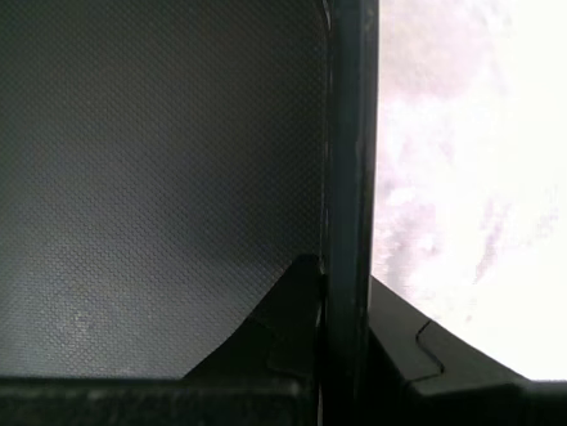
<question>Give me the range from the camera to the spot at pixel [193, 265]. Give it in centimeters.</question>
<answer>17.8</answer>
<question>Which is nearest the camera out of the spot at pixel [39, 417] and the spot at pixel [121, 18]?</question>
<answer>spot at pixel [39, 417]</answer>
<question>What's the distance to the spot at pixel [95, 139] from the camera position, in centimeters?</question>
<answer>17.4</answer>
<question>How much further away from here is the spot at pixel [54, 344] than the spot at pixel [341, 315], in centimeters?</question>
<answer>11.8</answer>
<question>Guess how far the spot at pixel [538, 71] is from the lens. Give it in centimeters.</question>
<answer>20.1</answer>
